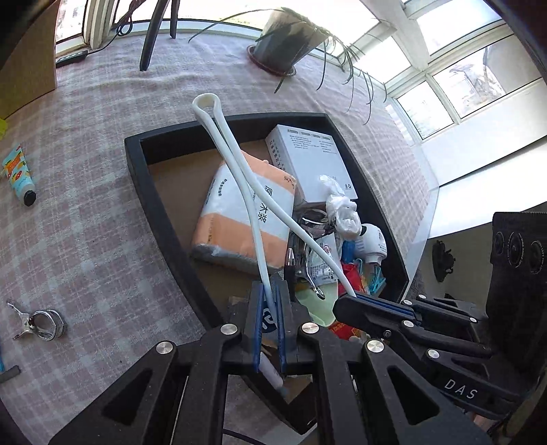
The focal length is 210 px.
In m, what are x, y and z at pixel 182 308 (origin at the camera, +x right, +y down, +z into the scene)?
(-0.079, 0.069, 0.169)

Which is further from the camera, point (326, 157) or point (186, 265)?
point (326, 157)

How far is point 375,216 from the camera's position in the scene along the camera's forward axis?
313 mm

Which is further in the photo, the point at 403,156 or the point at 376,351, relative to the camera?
the point at 403,156

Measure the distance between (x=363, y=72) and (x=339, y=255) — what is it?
42.56 inches

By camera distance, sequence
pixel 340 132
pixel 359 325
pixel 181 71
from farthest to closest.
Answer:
pixel 340 132 > pixel 181 71 > pixel 359 325

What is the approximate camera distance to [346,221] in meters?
0.211

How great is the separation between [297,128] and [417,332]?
0.274m

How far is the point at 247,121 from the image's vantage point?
0.700ft

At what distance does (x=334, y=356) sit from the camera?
2.35 inches

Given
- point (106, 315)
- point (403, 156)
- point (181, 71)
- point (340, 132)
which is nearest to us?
point (106, 315)

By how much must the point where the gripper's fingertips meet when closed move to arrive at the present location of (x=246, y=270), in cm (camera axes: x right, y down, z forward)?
(-2.2, 0.2, 6.6)

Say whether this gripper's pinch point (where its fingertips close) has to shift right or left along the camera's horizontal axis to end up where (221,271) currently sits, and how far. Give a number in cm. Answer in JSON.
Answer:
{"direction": "left", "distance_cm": 4.6}

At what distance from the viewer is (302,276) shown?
0.207 metres

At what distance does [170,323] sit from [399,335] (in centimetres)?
17.4

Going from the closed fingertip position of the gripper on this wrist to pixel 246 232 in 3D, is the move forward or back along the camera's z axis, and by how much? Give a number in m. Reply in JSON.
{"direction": "forward", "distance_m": 0.040}

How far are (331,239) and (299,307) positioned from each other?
147 mm

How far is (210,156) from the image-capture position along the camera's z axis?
0.731 ft

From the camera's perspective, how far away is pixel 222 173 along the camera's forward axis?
180 mm

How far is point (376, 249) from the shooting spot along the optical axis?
0.265 meters

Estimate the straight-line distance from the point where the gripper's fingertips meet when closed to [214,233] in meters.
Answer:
0.062

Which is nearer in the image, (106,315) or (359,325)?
(359,325)

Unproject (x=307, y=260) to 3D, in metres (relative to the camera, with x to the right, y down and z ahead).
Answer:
(0.038, 0.029, 0.213)

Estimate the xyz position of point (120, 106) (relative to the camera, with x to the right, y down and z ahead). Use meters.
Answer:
(-0.184, -0.155, 0.175)

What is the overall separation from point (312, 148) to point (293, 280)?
0.181 metres

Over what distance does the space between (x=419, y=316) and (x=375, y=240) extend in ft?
0.611

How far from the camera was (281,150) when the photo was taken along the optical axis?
0.247 m
